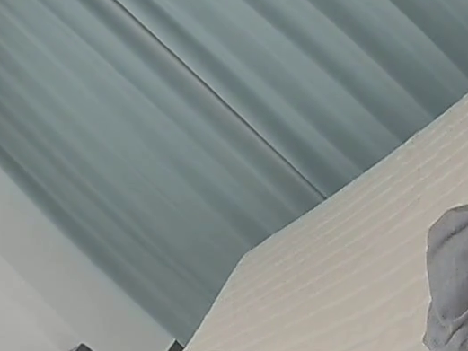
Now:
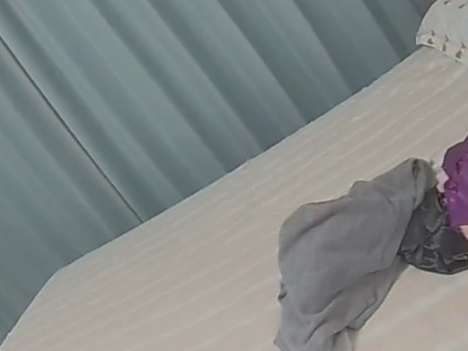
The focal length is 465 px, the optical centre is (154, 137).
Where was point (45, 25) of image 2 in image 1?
[200, 25]
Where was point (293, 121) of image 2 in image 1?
[459, 84]
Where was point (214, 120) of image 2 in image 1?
[379, 91]
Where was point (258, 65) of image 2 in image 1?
[415, 30]
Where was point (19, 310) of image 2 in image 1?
[215, 287]
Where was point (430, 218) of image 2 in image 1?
out of view
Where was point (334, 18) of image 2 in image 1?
out of view
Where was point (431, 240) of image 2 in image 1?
out of view
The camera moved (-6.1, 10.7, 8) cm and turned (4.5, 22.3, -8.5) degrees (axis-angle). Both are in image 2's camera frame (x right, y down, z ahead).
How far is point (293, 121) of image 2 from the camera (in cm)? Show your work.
Match in image 1: (459, 84)
Lens distortion: too large to triangulate
Depth by eye ≈ 166.6 cm
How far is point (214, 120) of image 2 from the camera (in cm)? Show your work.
Match in image 1: (379, 91)
Lens distortion: too large to triangulate
Depth by eye ≈ 173.8 cm
